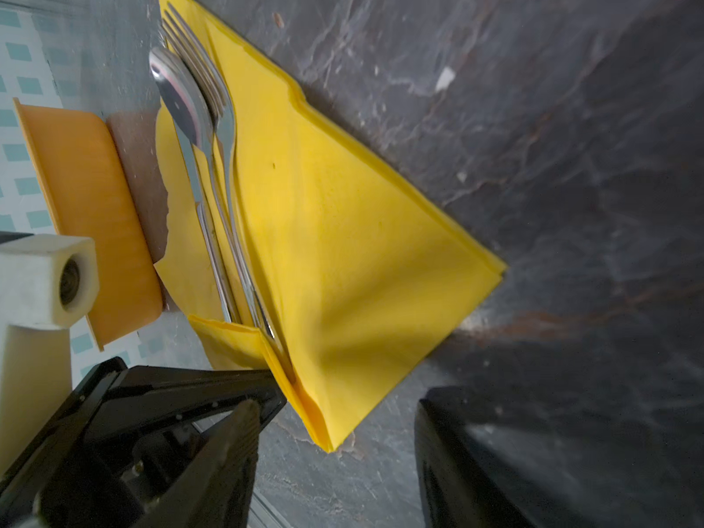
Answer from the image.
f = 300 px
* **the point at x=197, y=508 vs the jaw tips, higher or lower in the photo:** lower
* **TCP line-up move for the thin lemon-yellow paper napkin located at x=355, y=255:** right by 8 millimetres, up by 44 millimetres
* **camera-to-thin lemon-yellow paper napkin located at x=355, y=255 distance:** 95 millimetres
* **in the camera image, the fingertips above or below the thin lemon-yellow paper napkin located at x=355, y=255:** below
